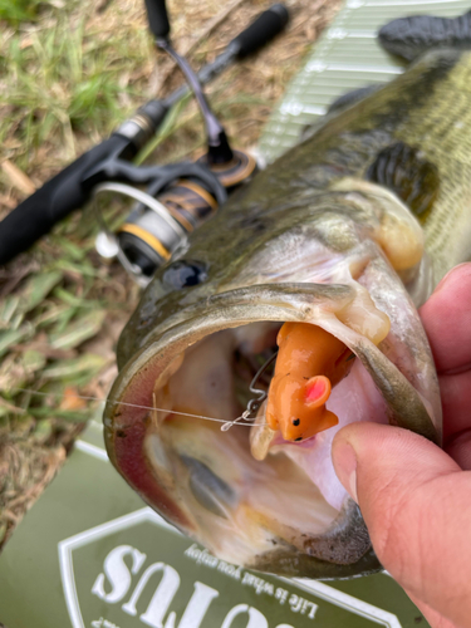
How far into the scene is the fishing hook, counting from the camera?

10.2 inches

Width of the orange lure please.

0.7 inches

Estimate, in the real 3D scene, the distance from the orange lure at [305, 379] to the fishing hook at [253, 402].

1.9 inches

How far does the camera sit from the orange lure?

8.5 inches

